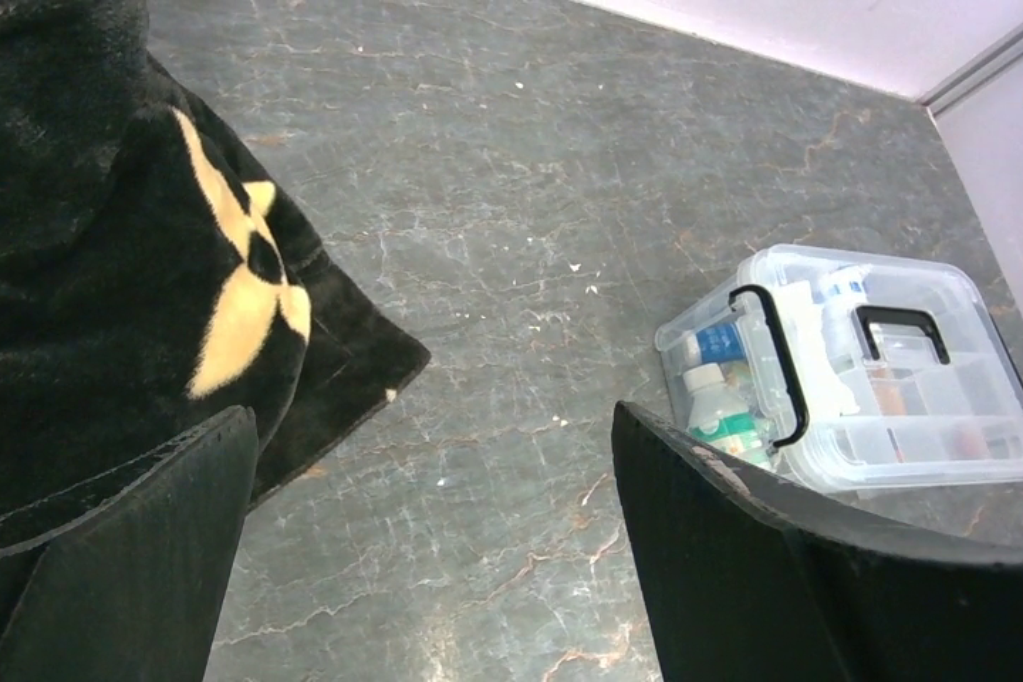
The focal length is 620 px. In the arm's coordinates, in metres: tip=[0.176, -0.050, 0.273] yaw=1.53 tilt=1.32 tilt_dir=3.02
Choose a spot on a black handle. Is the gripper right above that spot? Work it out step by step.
Black handle: pixel (759, 290)
Going straight down, the gripper lands at: (306, 544)
Gap right in the image ≈ 0.269 m
Gap up in the image ≈ 0.154 m
Image right, in the arm's axes = (cos(yaw), sin(yaw)) = (cos(1.53), sin(1.53)) = (0.041, 0.999)
Image up, in the arm's axes = (-sin(yaw), cos(yaw)) = (-0.999, 0.041)
Move = gap right · image right + gap up · image up = 0.269 · (0.041, 0.999) + 0.154 · (-0.999, 0.041) = (-0.143, 0.275) m
Target = tip + move = (0.176, -0.050) + (-0.143, 0.275) = (0.033, 0.225) m
Length of the move = √((-0.143)² + 0.275²) = 0.310 m
Lined up (within 0.02 m)? 0.310 ≥ 0.02, so no
